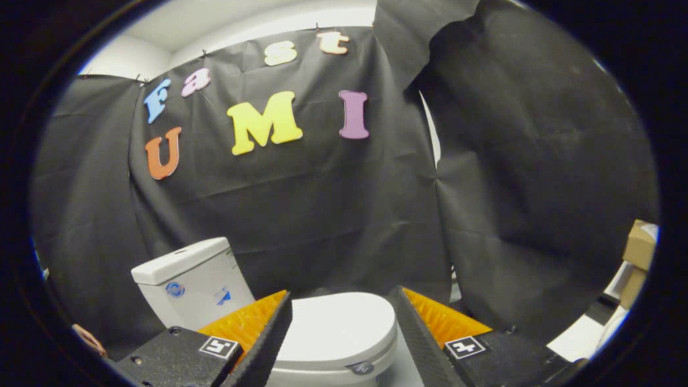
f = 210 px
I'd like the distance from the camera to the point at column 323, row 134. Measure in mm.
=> 1085
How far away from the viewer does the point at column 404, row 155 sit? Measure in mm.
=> 1065
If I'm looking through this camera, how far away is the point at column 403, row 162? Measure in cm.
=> 107.4
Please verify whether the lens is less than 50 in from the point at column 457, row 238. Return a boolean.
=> true
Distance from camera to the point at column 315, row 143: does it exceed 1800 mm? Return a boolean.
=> false
